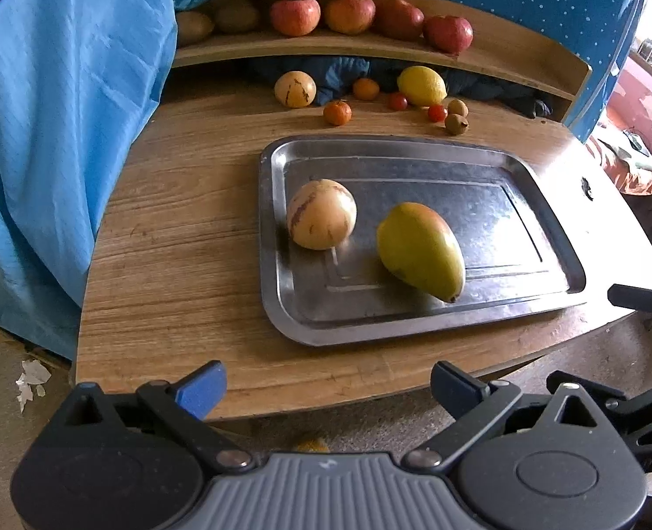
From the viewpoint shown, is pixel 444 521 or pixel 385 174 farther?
pixel 385 174

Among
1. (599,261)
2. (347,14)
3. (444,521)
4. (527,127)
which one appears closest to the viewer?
(444,521)

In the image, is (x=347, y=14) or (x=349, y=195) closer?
(x=349, y=195)

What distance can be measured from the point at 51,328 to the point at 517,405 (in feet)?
1.366

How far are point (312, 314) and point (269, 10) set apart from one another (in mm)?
379

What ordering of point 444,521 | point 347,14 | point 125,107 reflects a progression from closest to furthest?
point 444,521 < point 125,107 < point 347,14

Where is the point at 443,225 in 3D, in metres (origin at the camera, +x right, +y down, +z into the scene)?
(0.079, -0.027, 0.207)

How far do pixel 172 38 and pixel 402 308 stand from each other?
0.367 m

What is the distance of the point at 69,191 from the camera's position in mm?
185

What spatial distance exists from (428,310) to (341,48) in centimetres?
31.5

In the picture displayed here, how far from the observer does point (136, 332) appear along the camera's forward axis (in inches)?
7.60

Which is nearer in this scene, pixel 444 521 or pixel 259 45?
pixel 444 521

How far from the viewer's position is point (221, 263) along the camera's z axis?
22.9 centimetres

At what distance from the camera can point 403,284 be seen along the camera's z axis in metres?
0.234

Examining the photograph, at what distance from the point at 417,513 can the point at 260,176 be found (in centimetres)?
25.7

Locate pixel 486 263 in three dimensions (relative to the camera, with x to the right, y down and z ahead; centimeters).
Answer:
(13.6, -0.3, 25.2)

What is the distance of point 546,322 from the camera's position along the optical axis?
0.228 metres

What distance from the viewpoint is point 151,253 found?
0.746ft

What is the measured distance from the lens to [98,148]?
0.231 meters

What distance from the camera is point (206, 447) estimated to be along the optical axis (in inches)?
2.35

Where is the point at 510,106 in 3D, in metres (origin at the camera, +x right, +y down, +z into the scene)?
(0.305, -0.270, 0.430)

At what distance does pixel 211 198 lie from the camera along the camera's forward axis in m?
0.262

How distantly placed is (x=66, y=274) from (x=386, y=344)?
0.873ft
